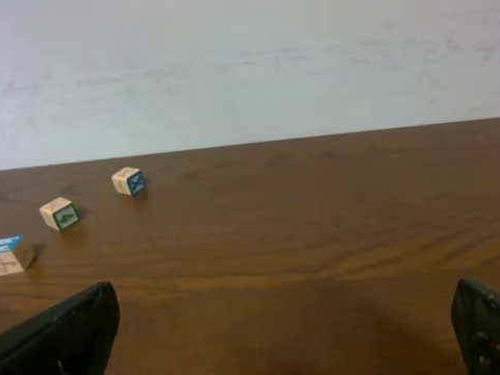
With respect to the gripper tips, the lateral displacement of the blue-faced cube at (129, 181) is 0.217 m left.
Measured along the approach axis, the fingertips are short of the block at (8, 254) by 0.224 m.
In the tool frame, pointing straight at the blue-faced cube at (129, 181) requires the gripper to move down.
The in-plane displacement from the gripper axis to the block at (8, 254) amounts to 0.293 m left and 0.146 m down.
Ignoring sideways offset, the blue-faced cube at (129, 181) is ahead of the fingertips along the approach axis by 0.372 m.
